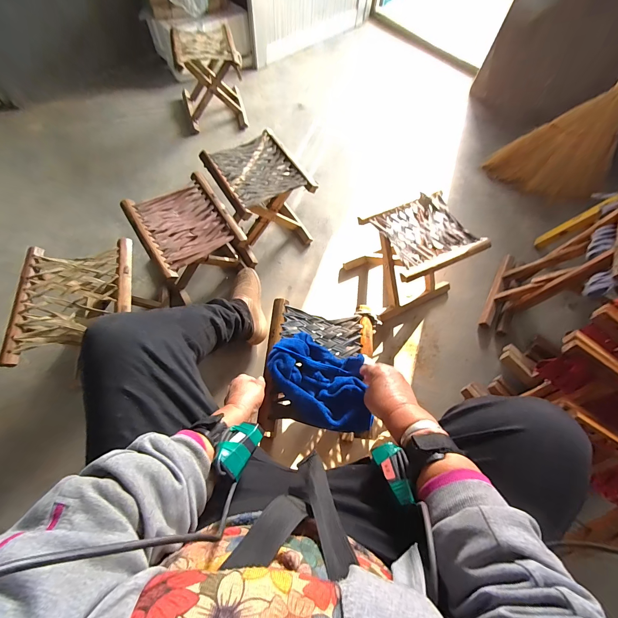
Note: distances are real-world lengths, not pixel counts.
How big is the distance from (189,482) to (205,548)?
65 millimetres

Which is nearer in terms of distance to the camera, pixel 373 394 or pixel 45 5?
pixel 373 394

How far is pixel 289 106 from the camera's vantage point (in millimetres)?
1377

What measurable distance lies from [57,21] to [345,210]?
1358mm

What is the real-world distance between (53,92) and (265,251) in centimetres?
124.8

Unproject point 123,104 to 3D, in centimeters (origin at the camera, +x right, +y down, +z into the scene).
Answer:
(-74.3, -81.8, 118.2)

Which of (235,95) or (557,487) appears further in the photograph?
(235,95)

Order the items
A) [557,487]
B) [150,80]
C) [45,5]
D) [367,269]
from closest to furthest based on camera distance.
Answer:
[557,487]
[367,269]
[45,5]
[150,80]

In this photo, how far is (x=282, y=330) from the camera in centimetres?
63.3

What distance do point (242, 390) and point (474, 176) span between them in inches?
50.30

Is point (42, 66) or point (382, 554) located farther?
point (42, 66)

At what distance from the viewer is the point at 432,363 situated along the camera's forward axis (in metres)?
0.87

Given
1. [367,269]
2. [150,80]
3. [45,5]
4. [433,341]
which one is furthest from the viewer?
[150,80]

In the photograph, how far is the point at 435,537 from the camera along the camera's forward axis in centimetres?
29.2

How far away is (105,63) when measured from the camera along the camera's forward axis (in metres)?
1.34

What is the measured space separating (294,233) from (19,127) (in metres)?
1.13

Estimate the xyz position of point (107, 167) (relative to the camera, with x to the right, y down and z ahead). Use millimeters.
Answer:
(-793, -558, 1164)

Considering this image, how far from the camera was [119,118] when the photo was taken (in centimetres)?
117.3

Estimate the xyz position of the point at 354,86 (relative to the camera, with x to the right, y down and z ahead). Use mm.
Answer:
(231, -1136, 1514)

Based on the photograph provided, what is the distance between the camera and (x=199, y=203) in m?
0.78

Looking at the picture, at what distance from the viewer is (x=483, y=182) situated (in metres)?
1.21

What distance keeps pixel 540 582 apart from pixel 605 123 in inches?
57.65

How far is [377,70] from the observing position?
1.58 meters
